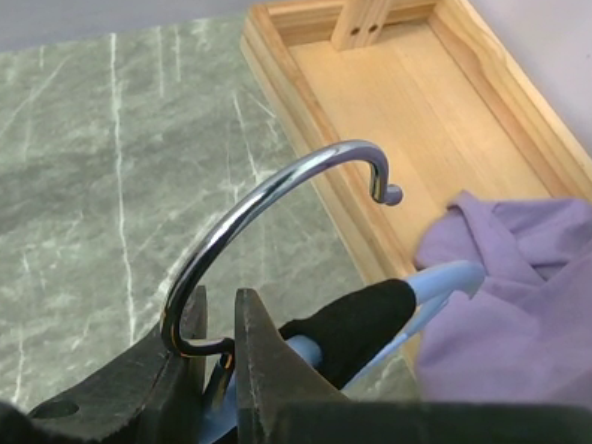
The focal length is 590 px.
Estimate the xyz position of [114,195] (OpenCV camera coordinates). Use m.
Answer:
(-0.150, -0.022, 0.472)

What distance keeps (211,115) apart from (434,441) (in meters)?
0.522

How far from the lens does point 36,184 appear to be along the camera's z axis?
1.505 ft

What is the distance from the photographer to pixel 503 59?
59.6cm

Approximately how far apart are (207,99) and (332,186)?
0.494ft

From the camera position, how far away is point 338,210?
1.631ft

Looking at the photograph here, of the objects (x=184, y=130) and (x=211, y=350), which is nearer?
(x=211, y=350)

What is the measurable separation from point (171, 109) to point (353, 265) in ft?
0.705

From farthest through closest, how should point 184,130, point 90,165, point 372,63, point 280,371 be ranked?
point 372,63 → point 184,130 → point 90,165 → point 280,371

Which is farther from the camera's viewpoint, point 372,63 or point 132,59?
point 372,63

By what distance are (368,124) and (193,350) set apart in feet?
1.615

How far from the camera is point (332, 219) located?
510mm

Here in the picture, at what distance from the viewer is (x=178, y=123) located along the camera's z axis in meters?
0.523

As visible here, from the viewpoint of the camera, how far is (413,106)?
1.963 feet

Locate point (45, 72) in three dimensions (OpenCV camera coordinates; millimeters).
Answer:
(-227, -136, 515)

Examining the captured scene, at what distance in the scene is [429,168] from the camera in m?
0.563

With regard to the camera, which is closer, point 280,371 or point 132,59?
point 280,371

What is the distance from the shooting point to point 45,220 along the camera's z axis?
44.5 cm

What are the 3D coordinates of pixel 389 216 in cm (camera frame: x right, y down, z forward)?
(8.0, -0.5, 52.3)

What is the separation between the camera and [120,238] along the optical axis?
0.454 metres

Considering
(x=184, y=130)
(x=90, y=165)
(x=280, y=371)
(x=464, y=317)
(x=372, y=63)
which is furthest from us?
(x=372, y=63)

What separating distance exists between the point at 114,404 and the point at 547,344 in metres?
0.383
